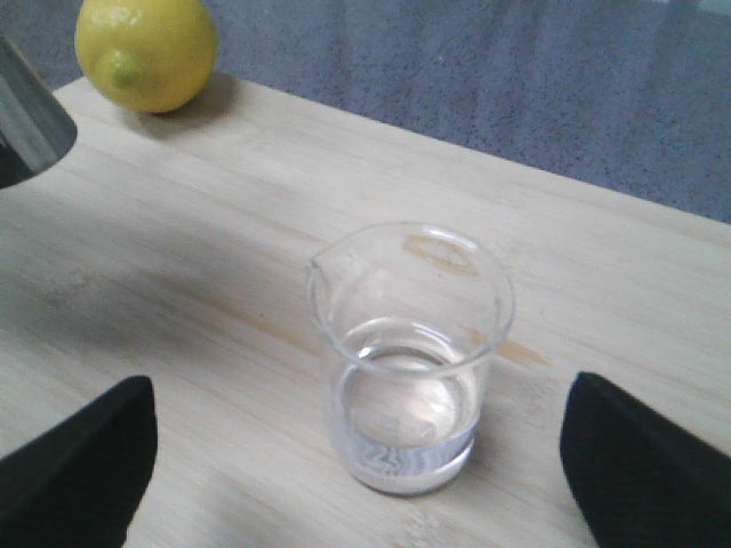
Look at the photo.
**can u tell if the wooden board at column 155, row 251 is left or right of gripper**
Left

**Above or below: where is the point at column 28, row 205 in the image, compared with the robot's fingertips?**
Above

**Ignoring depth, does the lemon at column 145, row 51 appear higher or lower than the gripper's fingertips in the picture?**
Higher

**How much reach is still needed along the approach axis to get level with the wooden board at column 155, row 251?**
12 cm

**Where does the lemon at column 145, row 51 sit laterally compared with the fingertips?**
10 cm left

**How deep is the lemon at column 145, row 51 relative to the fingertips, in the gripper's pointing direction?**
19 cm

